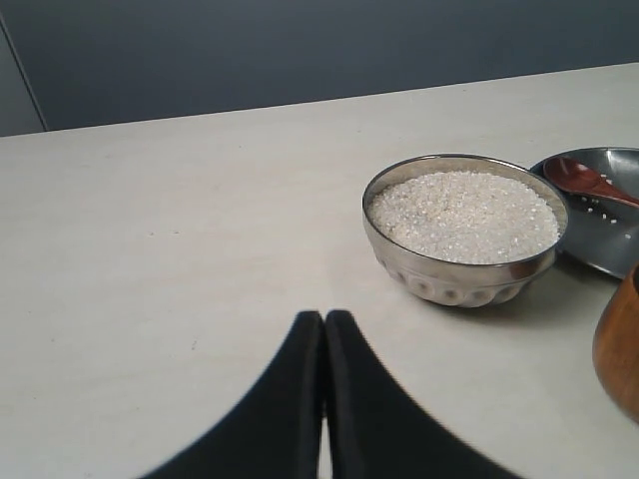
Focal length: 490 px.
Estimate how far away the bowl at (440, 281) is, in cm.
30.9
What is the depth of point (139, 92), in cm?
82.3
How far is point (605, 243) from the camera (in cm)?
38.8
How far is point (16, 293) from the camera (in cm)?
37.4
